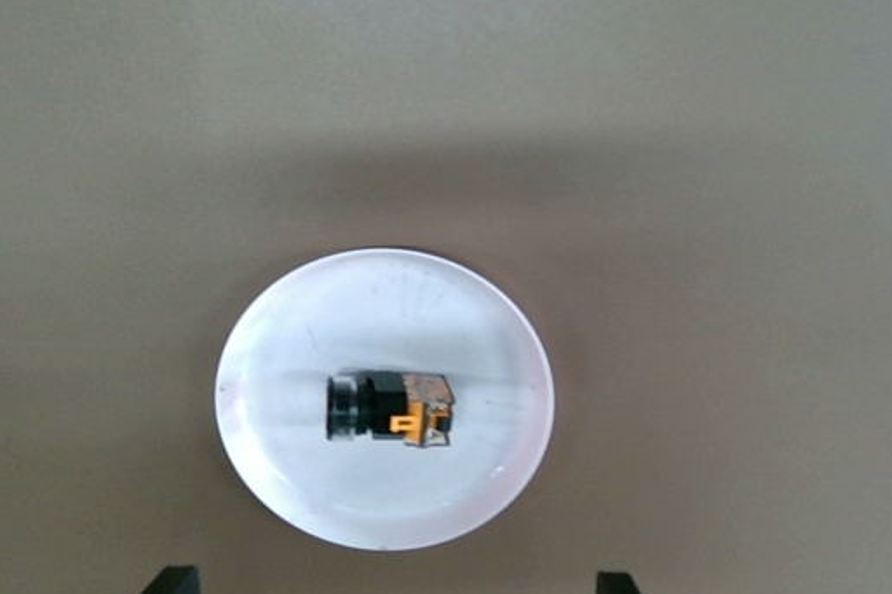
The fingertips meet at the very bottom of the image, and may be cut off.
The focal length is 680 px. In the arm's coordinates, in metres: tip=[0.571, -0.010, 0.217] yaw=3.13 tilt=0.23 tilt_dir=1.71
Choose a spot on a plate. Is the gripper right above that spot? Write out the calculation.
Plate: pixel (361, 309)
Where the gripper would land: (410, 318)
Gap right in the image ≈ -0.026 m
Gap up in the image ≈ 0.007 m
Image right, in the arm's axes = (cos(yaw), sin(yaw)) = (cos(3.13), sin(3.13)) = (-1.000, 0.012)
Image up, in the arm's axes = (-sin(yaw), cos(yaw)) = (-0.012, -1.000)
Move = gap right × image right + gap up × image up = -0.026 × (-1.000, 0.012) + 0.007 × (-0.012, -1.000) = (0.026, -0.007) m
New position = tip + move = (0.571, -0.010) + (0.026, -0.007) = (0.597, -0.017) m
Distance to move = √(0.026² + (-0.007)²) = 0.027 m
Lined up (within 0.02 m)? 0.027 ≥ 0.02, so no
